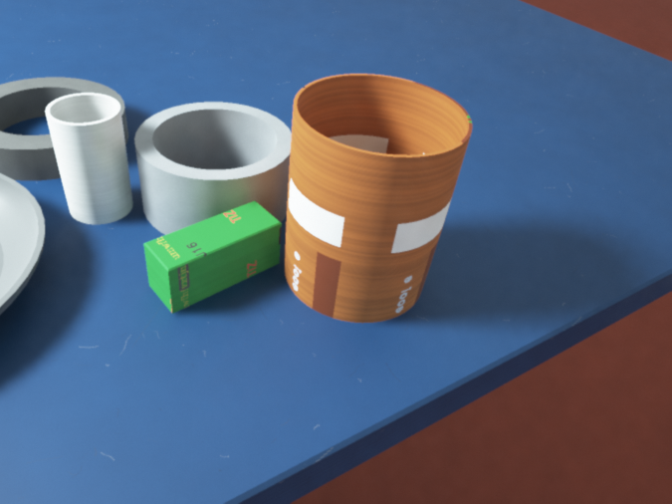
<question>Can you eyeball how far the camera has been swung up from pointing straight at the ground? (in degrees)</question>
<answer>50</answer>
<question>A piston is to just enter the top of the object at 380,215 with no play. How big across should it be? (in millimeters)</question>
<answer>82</answer>
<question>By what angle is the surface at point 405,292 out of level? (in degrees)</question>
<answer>88</answer>
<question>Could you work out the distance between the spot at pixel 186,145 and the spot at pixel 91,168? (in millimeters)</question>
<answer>78</answer>
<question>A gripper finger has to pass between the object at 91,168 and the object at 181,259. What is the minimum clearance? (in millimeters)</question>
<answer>64</answer>
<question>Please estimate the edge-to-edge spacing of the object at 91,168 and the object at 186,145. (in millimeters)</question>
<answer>6</answer>
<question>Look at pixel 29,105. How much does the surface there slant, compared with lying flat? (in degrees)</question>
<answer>90</answer>
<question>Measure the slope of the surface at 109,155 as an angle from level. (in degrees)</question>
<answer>90</answer>
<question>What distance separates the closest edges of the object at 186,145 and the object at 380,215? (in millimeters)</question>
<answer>18</answer>
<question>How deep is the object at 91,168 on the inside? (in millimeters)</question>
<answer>66</answer>
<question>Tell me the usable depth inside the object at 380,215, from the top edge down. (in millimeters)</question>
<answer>99</answer>
